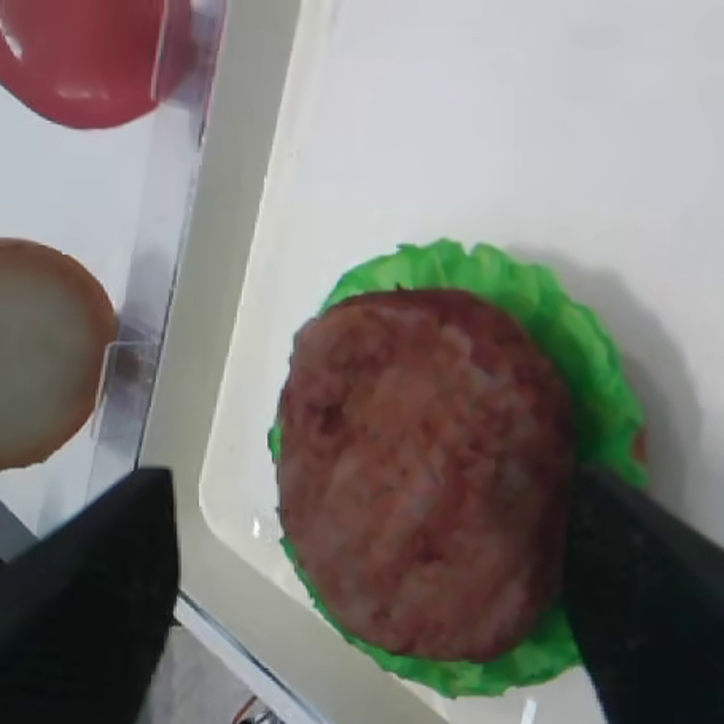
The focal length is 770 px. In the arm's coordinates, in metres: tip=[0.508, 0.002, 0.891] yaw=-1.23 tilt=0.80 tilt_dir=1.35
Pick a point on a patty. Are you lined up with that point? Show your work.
Patty: pixel (422, 468)
Spot straight below the gripper: (521, 483)
Gap right in the picture ≈ -0.018 m
Gap up in the picture ≈ 0.002 m
Picture right, in the arm's axes = (cos(yaw), sin(yaw)) = (cos(-1.23), sin(-1.23)) = (0.334, -0.942)
Picture up, in the arm's axes = (-sin(yaw), cos(yaw)) = (0.942, 0.334)
Move = gap right × picture right + gap up × picture up = -0.018 × (0.334, -0.942) + 0.002 × (0.942, 0.334) = (-0.004, 0.018) m
New position = tip + move = (0.508, 0.002) + (-0.004, 0.018) = (0.504, 0.020) m
Length of the move = √((-0.004)² + 0.018²) = 0.018 m
Lined up (within 0.02 m)? 0.018 < 0.02, so yes
